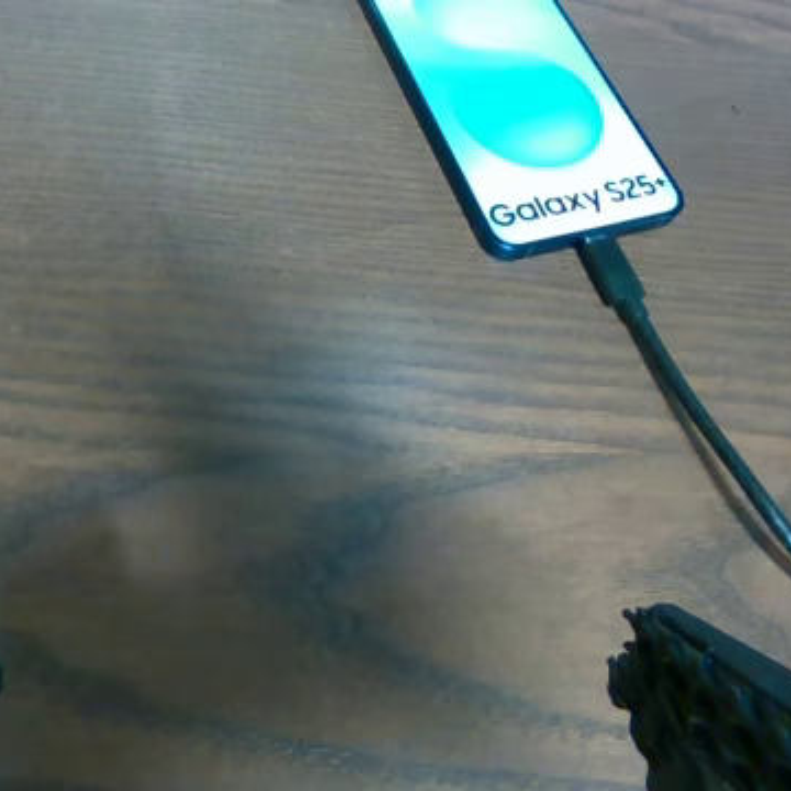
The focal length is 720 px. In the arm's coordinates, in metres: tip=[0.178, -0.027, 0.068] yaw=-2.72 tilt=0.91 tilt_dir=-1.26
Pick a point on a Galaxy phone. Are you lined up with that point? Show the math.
Galaxy phone: at (559, 174)
Going straight down, the gripper lands at: (243, 688)
Error right in the picture ≈ 0.098 m
Error up in the picture ≈ 0.161 m
Picture right, in the arm's axes = (cos(yaw), sin(yaw)) = (cos(-2.72), sin(-2.72)) = (-0.912, -0.409)
Picture up, in the arm's axes = (-sin(yaw), cos(yaw)) = (0.409, -0.912)
Move = error right * picture right + error up * picture up = 0.098 * (-0.912, -0.409) + 0.161 * (0.409, -0.912) = (-0.024, -0.187) m
Goal = tip + move = (0.178, -0.027) + (-0.024, -0.187) = (0.154, -0.214) m
Distance to move = sqrt((-0.024)^2 + (-0.187)^2) = 0.189 m
Lined up (within 0.02 m)? 0.189 >= 0.02, so no
